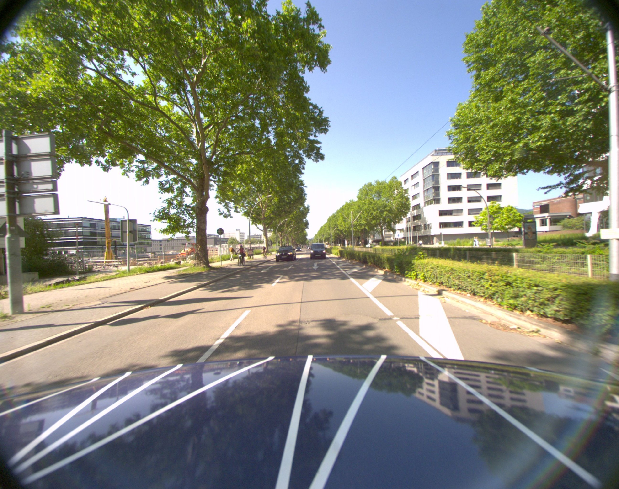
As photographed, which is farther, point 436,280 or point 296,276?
point 296,276

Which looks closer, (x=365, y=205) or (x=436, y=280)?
(x=436, y=280)

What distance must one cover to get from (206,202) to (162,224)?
3.09 metres

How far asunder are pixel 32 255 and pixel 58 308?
59.6 ft

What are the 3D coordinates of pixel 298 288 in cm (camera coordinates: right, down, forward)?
(-47, 164, 866)

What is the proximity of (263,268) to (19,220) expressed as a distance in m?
12.8

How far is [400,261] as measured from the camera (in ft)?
32.7

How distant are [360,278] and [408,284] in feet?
9.53

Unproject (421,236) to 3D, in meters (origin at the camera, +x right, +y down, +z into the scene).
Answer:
(33.58, -3.34, 66.05)

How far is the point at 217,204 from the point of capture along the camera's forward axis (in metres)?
24.8

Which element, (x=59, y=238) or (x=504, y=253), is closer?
(x=504, y=253)

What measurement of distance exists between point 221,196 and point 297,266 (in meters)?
11.9

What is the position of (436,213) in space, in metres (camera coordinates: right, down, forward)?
(33.90, -9.11, 58.42)

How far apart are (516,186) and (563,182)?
49.4m

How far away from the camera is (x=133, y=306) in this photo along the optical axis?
6.64m

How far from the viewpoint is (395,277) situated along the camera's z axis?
1029 cm

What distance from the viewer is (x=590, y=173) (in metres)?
18.8

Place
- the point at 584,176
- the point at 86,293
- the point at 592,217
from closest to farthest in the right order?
the point at 86,293, the point at 584,176, the point at 592,217

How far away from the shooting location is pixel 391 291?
7.86 m

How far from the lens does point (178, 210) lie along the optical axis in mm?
13999

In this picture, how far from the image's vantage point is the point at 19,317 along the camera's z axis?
18.1 ft

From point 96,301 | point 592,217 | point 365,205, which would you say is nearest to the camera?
point 96,301

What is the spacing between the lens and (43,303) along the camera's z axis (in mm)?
7140
